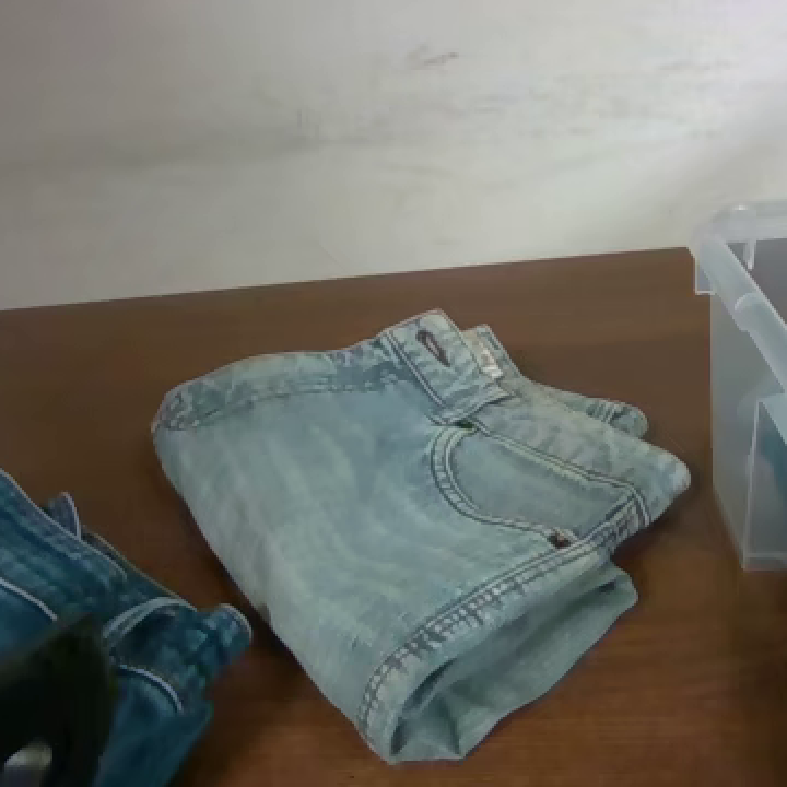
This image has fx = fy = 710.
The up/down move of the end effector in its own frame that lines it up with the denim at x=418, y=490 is 12 cm down.
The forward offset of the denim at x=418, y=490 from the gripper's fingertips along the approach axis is 21 cm.
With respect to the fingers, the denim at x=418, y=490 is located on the left.
